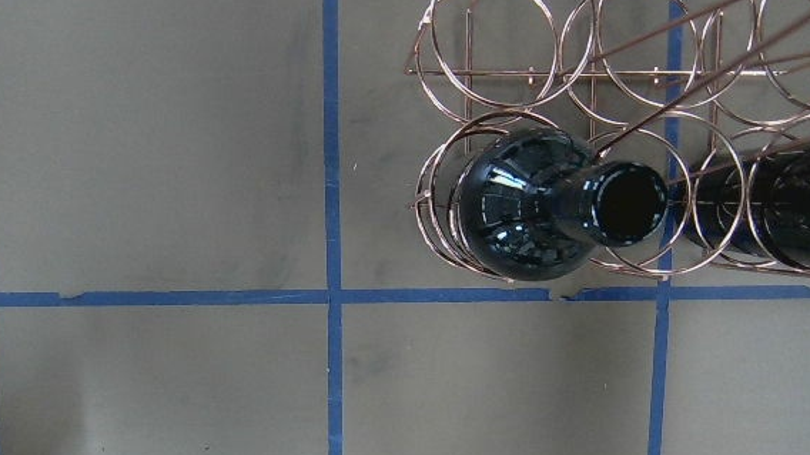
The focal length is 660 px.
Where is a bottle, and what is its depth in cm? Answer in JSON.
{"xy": [535, 198], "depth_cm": 27.8}
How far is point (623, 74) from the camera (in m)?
0.455
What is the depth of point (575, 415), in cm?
48.5
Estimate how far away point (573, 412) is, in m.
0.485
